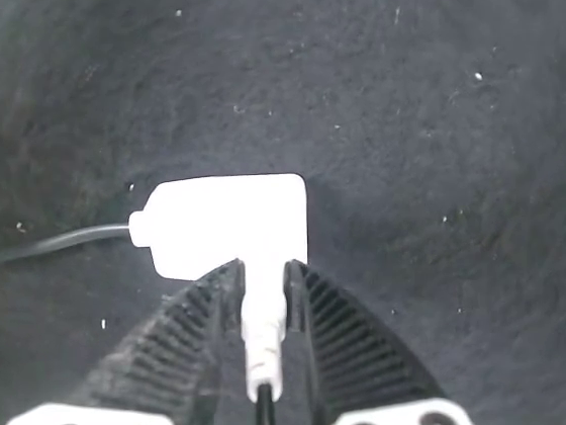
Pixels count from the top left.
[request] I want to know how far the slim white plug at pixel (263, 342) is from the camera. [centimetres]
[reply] 11.4
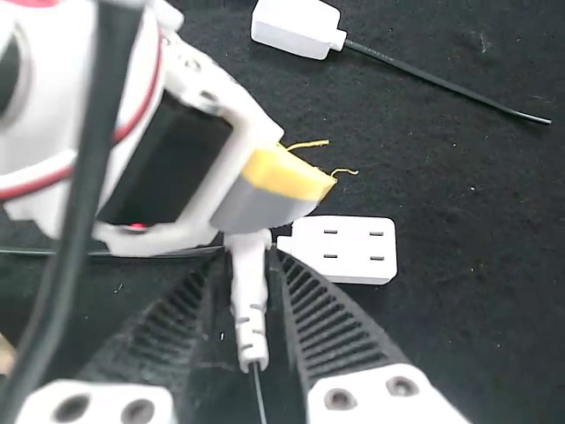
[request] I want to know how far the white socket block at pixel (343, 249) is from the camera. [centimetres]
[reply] 18.5
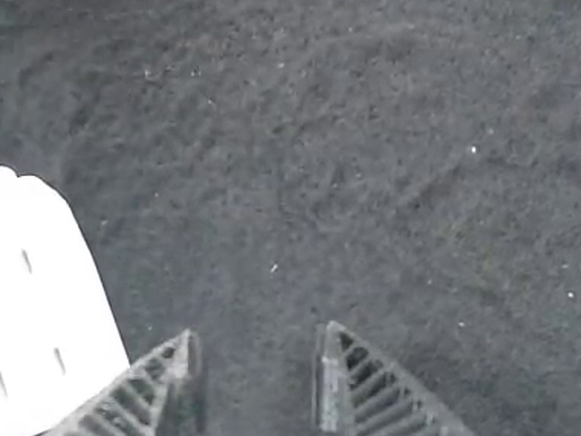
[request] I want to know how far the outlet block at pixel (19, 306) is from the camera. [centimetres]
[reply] 13.4
